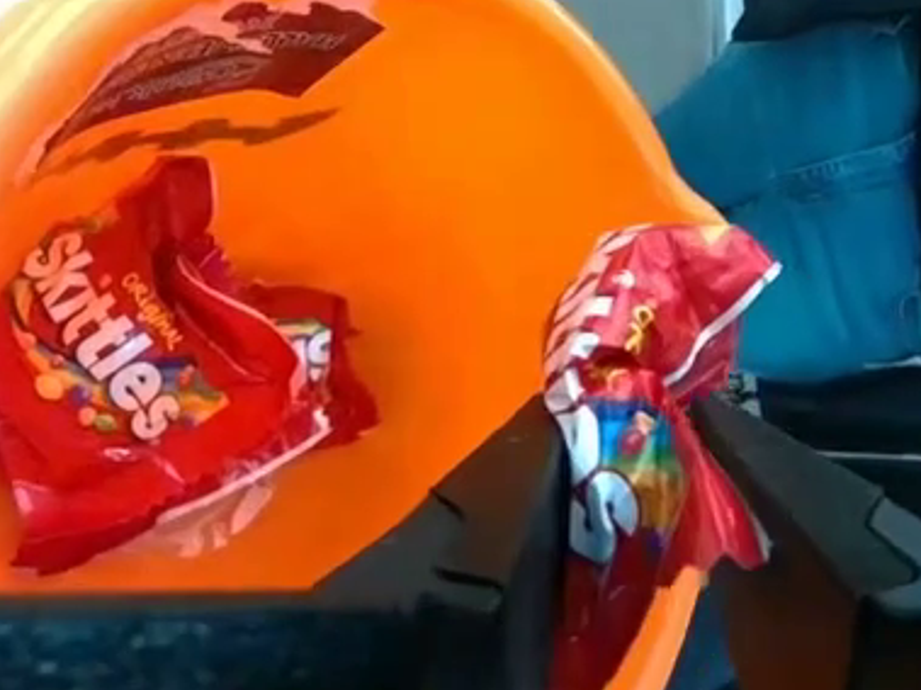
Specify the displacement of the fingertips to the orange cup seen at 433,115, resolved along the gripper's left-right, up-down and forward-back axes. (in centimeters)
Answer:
Left: 3.9 centimeters, up: 3.2 centimeters, forward: 8.3 centimeters.
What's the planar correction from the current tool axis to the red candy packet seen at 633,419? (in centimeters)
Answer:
Left: 0.2 centimeters, up: 0.9 centimeters.
